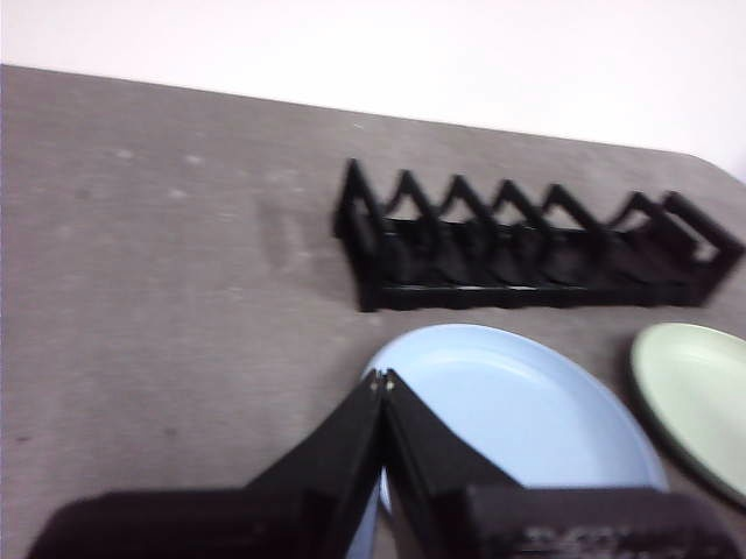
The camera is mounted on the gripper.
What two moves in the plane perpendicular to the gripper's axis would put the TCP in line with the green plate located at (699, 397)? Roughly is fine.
Right by 27 cm, down by 18 cm

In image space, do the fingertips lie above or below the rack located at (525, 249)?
Below

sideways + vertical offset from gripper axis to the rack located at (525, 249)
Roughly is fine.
Right by 14 cm, down by 8 cm

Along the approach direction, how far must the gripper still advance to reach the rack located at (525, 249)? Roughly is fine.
37 cm

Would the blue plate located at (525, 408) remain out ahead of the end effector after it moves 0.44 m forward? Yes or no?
No

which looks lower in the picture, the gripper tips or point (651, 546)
Point (651, 546)

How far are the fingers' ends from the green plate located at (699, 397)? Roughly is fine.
42 cm

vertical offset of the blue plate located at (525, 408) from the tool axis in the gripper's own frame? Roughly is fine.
Down by 15 cm

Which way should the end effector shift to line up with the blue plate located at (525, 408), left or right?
Right

